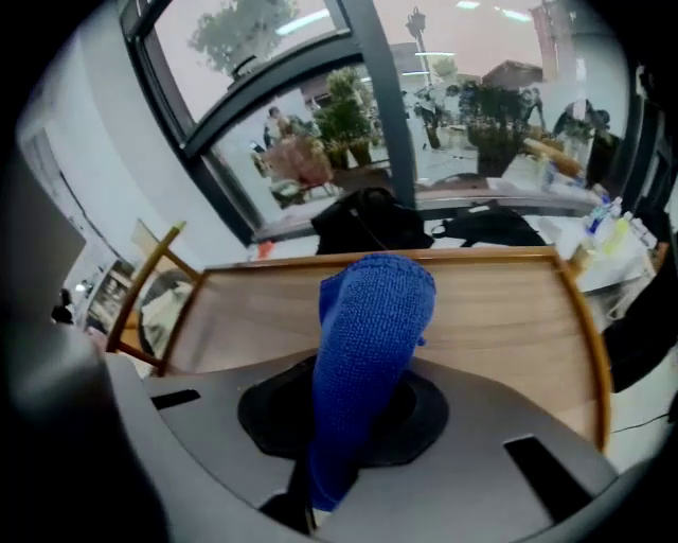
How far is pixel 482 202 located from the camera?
0.49m

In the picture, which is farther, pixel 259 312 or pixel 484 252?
pixel 259 312

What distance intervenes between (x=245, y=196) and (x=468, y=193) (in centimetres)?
121.4

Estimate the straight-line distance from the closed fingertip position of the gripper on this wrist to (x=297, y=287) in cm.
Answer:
11.8

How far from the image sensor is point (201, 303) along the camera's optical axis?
270 mm

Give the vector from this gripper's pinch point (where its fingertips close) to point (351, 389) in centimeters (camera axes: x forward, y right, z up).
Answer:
(-4.9, 0.9, 0.4)

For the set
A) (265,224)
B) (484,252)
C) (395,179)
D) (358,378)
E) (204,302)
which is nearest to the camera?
(358,378)

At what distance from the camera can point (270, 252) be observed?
82.3 cm

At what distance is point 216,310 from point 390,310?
31.7 cm

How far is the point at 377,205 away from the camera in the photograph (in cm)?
51.0

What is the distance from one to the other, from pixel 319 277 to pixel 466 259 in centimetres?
17.0

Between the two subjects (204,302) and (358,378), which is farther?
(204,302)

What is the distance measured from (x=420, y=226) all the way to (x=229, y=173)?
105.8 cm

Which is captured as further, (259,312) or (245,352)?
(259,312)

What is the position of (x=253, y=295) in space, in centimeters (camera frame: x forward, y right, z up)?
(22.7, -14.4, -3.8)

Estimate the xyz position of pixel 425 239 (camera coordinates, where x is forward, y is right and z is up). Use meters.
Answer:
(0.515, 0.270, 0.110)

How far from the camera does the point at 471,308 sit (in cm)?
11.9

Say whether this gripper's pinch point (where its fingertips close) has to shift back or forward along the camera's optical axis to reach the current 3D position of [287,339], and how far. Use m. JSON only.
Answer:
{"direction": "forward", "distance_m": 0.058}

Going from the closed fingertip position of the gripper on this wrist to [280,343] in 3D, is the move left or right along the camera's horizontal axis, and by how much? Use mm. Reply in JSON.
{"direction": "left", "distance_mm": 68}

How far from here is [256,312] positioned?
204mm

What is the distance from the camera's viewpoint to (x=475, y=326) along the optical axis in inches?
4.33

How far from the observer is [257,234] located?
0.91m

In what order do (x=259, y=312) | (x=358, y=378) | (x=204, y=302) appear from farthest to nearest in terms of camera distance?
1. (x=204, y=302)
2. (x=259, y=312)
3. (x=358, y=378)

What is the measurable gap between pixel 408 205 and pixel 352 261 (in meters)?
0.47

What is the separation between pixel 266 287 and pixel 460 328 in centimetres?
24.4

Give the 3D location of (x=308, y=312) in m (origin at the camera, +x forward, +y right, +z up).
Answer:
(0.177, -0.043, -0.047)

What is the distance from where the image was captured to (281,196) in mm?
1295
